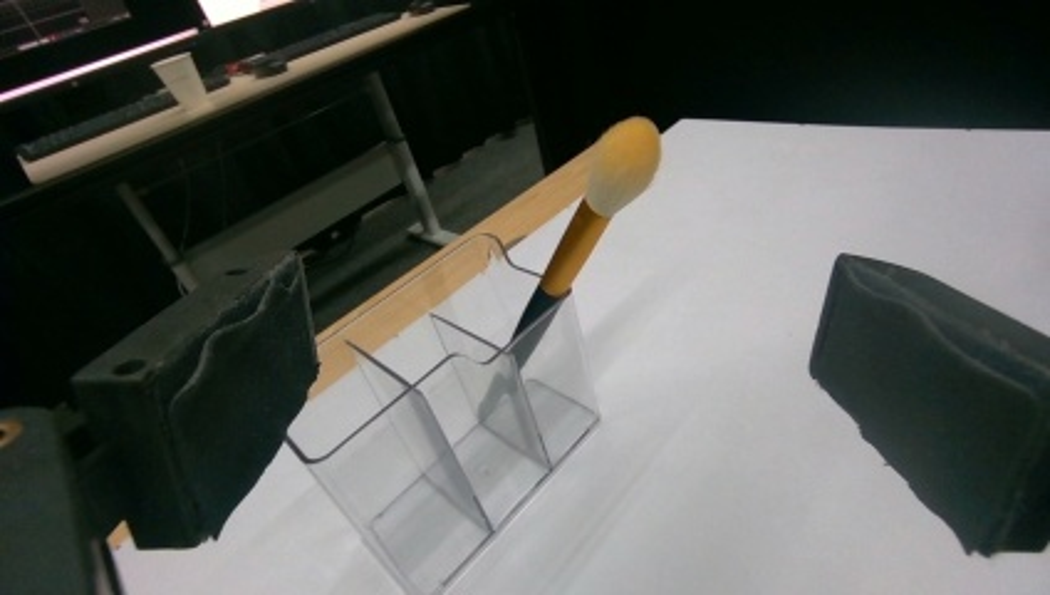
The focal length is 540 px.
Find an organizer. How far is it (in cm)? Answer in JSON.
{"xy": [434, 432], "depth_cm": 20.3}
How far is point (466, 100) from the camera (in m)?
2.442
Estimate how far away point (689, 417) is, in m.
0.274
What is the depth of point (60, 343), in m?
1.404
